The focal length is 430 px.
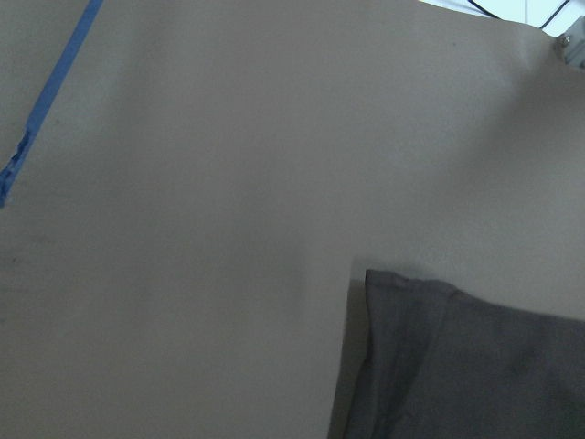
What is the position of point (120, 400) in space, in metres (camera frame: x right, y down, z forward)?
(-0.094, 0.096, 0.230)

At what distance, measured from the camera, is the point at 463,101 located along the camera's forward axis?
12.84 inches

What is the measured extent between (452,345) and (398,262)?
0.194ft

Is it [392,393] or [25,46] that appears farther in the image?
[25,46]

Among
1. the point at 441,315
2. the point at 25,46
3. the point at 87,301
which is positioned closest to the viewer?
the point at 87,301

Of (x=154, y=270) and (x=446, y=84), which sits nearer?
(x=154, y=270)

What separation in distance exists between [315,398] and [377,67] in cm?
24.1

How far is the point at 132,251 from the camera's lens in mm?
257

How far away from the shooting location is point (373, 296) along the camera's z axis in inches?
10.27

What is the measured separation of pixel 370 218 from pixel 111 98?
0.19 meters

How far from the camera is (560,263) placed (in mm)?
290

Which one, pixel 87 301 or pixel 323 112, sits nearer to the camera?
pixel 87 301

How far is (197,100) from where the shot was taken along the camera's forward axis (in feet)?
0.98

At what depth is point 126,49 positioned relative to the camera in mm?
305

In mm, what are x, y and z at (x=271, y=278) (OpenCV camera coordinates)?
(-13, 35, 263)

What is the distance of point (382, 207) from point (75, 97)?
0.22 meters

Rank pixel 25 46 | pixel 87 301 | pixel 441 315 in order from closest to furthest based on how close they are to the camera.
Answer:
1. pixel 87 301
2. pixel 441 315
3. pixel 25 46

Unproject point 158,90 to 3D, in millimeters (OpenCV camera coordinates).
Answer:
(-94, -92, 297)

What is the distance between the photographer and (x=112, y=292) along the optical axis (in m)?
0.25

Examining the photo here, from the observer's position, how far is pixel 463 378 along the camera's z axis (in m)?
0.26

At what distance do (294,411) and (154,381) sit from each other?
79 millimetres

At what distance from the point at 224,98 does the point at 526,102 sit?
0.23 metres

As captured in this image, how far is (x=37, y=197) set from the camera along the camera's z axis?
261mm
